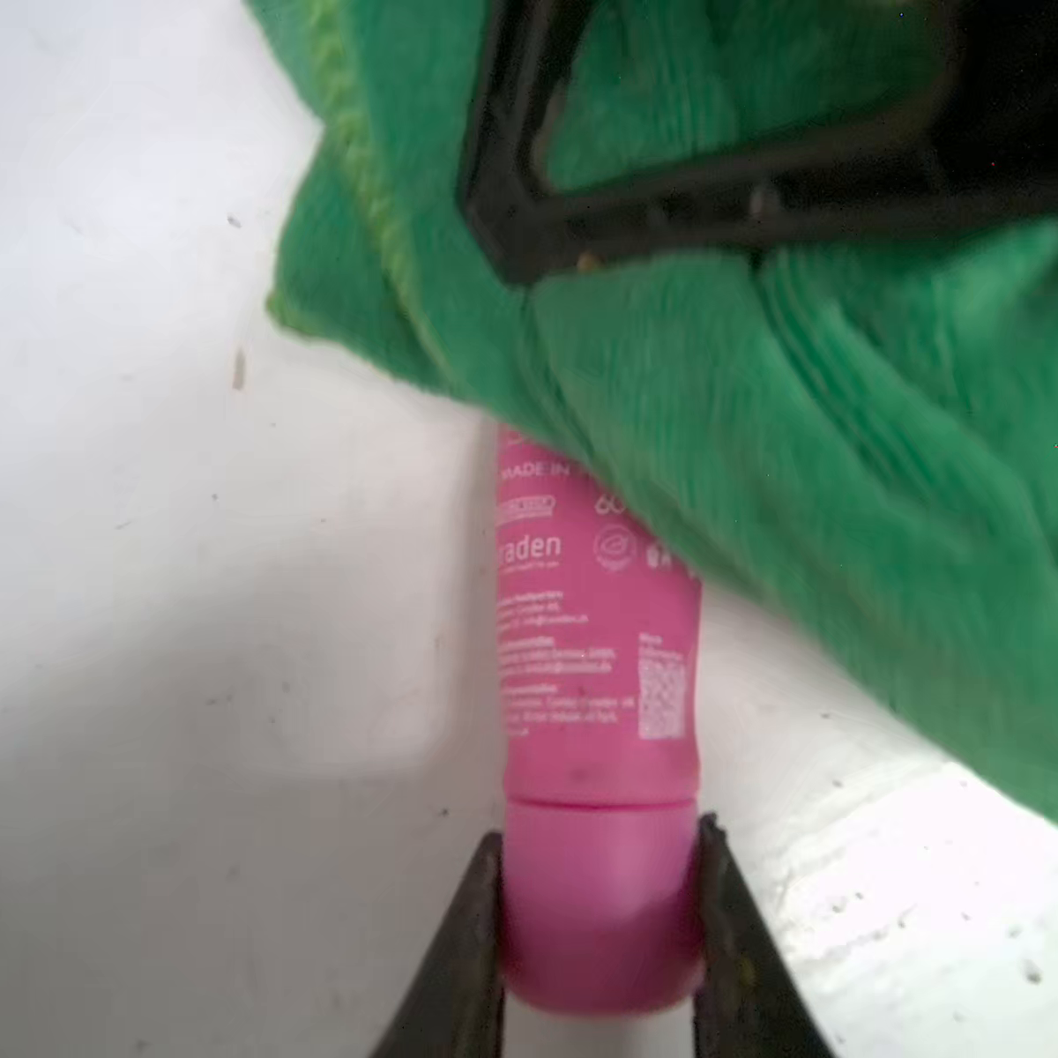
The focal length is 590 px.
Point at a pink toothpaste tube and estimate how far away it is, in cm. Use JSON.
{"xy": [595, 592], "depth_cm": 8.5}
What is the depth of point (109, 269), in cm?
12.2
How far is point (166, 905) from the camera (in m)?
0.103
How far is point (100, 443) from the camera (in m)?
0.116
